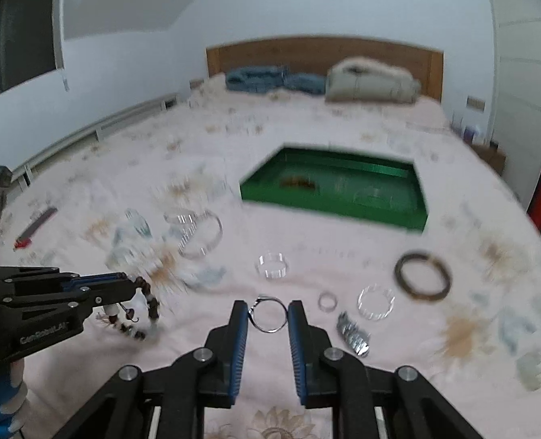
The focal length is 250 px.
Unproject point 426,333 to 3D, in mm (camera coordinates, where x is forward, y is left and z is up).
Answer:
(187, -154, -108)

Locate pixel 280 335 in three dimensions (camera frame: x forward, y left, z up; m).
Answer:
(0.210, -0.009, -0.107)

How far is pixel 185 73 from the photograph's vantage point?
6.408 feet

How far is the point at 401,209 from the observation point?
314mm

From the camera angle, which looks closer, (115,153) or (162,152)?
(162,152)

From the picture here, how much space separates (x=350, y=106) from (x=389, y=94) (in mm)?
241

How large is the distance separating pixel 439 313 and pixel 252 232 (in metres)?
0.258

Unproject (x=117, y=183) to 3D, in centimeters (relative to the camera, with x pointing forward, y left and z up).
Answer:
(54.8, 39.3, 10.1)

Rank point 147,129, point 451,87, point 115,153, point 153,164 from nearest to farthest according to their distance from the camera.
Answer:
1. point 153,164
2. point 115,153
3. point 147,129
4. point 451,87

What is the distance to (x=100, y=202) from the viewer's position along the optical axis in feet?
1.541

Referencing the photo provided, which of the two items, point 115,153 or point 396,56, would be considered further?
point 396,56

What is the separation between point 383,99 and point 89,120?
6.357ft

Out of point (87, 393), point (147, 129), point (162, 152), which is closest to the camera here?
point (87, 393)

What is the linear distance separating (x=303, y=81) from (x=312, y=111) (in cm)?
45.7

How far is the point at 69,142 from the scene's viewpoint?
1.225 metres

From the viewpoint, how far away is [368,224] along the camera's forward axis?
33.8 cm

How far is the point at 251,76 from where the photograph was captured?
1.453 m

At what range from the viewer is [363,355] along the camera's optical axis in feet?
0.602

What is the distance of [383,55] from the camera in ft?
4.277

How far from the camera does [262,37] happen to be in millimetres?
1547

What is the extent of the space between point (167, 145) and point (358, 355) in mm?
819

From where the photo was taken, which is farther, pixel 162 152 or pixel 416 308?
pixel 162 152

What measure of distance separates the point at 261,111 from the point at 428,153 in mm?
777
